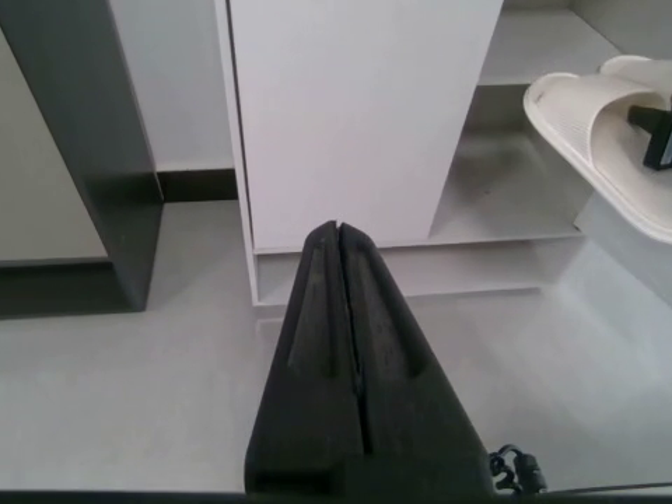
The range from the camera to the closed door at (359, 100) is 45.3 cm.
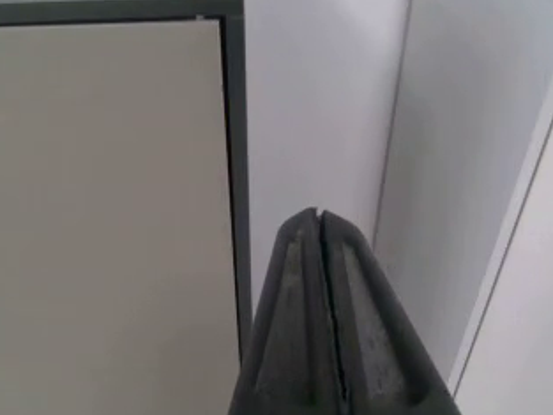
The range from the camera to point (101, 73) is 34.0 cm.
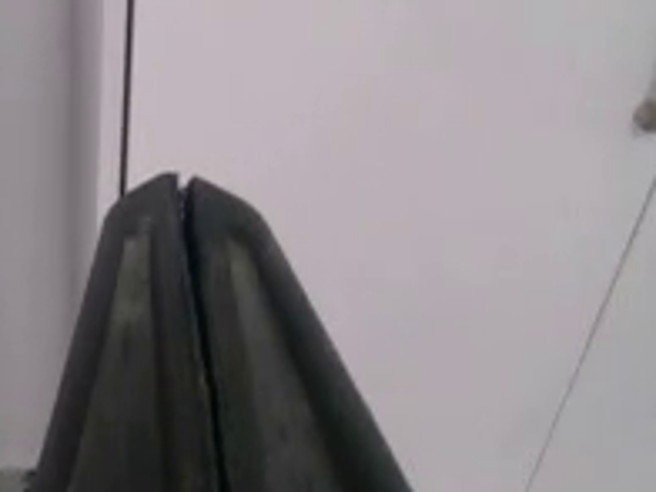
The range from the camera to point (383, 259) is 53.5 cm.
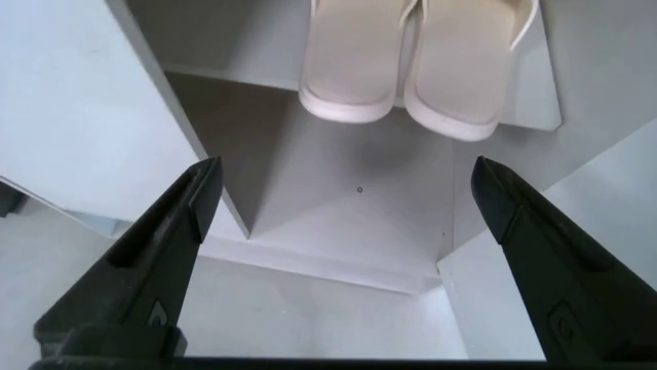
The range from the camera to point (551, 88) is 28.0 cm.
